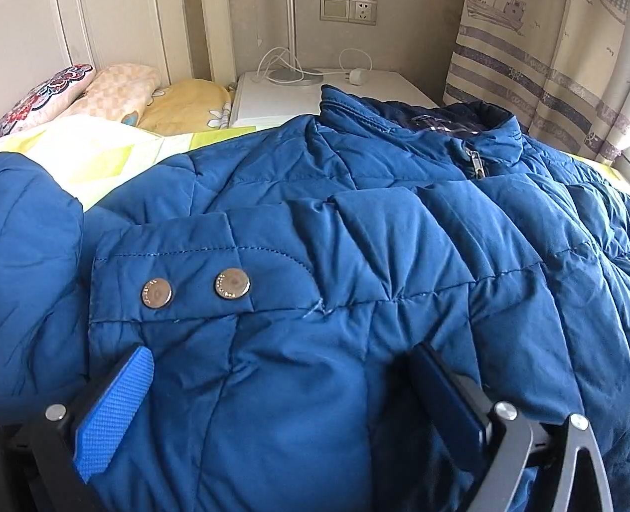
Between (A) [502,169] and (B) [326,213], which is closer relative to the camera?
(B) [326,213]

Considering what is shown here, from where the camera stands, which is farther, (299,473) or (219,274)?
(219,274)

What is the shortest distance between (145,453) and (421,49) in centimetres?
116.6

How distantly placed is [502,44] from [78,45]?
121.6cm

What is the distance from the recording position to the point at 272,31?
0.74 meters

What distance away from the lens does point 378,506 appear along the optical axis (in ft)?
0.26

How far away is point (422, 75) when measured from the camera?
90.7cm

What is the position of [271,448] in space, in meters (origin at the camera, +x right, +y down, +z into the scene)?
(-0.012, 0.062, 0.084)

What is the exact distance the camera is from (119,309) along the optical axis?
10.4cm

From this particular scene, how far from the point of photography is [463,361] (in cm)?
10.6

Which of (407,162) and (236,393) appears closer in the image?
(236,393)

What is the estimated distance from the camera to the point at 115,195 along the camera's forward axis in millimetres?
172

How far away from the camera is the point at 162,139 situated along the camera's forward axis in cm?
25.1

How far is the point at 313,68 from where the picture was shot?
0.84 meters

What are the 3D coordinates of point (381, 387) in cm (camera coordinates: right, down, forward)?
(2.5, 4.7, 10.3)

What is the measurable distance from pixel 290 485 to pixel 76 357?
99 mm

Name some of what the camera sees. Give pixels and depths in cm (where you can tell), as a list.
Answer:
- headboard (49, 29)
- blue jacket (333, 243): 12.6 cm
